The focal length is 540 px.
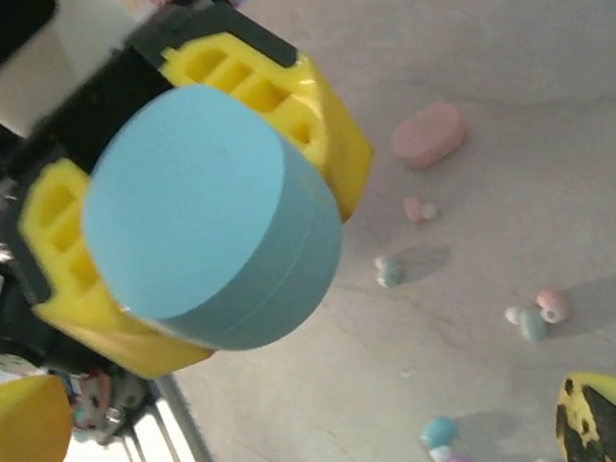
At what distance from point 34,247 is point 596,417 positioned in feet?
0.390

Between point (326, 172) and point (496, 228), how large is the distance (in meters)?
0.313

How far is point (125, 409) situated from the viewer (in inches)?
19.72

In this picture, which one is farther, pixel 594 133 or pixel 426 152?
pixel 426 152

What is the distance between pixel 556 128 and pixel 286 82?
1.118 feet

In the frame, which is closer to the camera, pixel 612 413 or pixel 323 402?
pixel 612 413

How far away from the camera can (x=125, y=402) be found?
504mm

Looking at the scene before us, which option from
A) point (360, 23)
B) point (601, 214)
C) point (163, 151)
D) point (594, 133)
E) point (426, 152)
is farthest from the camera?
point (360, 23)

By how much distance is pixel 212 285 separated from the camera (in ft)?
0.270

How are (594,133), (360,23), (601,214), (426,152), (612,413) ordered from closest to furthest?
(612,413), (601,214), (594,133), (426,152), (360,23)

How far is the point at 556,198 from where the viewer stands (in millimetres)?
378

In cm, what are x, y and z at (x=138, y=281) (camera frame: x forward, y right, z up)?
(9.1, -2.8, -0.8)

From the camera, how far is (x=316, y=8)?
614 millimetres

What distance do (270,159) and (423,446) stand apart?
1.060 ft

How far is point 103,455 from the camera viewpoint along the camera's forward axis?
50.3 cm

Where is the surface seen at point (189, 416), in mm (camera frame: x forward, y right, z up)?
(473, -103, -159)

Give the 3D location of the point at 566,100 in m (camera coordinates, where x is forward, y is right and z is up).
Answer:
(0.403, 0.196, 0.099)

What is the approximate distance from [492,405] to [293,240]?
0.307 metres

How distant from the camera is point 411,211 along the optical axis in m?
0.424

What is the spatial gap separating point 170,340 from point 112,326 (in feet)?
0.038

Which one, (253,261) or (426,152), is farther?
(426,152)

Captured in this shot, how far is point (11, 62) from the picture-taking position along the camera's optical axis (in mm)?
143

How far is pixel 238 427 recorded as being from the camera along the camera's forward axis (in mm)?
440
